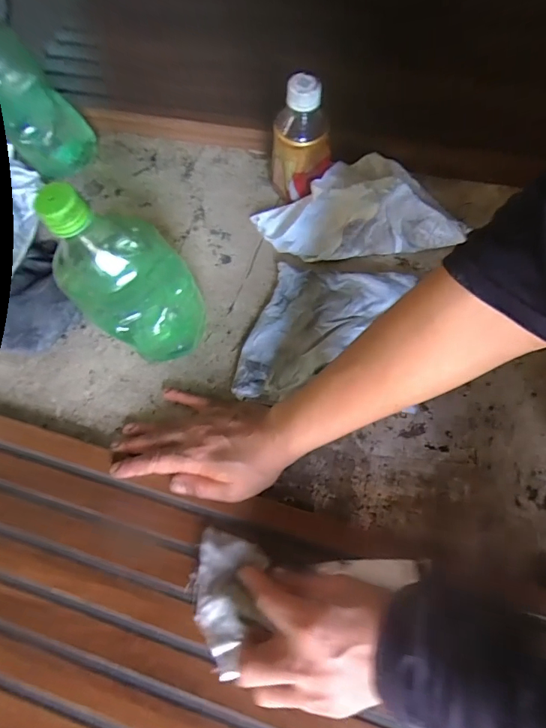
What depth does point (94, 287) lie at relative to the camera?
0.35 m

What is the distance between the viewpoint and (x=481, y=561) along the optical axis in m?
0.35

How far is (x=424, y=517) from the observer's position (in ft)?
1.20

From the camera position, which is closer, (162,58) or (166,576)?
(166,576)

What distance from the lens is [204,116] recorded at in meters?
0.53

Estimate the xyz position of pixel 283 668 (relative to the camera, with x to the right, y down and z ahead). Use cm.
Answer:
(0.6, 19.5, 27.0)

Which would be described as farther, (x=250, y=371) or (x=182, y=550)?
(x=250, y=371)

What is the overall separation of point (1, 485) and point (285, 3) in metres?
0.83

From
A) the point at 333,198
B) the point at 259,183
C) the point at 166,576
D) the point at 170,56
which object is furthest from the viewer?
the point at 170,56

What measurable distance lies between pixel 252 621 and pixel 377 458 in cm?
17.1

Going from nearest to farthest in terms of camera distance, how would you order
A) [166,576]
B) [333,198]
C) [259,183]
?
1. [166,576]
2. [333,198]
3. [259,183]

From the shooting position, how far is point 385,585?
315 millimetres

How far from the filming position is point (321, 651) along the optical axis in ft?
0.87

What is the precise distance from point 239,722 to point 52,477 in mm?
248

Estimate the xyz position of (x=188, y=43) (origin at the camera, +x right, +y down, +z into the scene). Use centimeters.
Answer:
(-11.4, -43.1, 56.5)

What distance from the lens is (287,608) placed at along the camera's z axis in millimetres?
282

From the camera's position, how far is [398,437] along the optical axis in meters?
0.39

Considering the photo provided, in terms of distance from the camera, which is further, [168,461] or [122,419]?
[122,419]

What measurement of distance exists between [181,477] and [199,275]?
0.23 metres

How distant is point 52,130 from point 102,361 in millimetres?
286

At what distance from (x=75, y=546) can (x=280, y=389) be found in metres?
0.22

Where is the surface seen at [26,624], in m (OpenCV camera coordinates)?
(-0.198, 0.208, 0.338)

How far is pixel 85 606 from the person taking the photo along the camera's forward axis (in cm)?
34.1
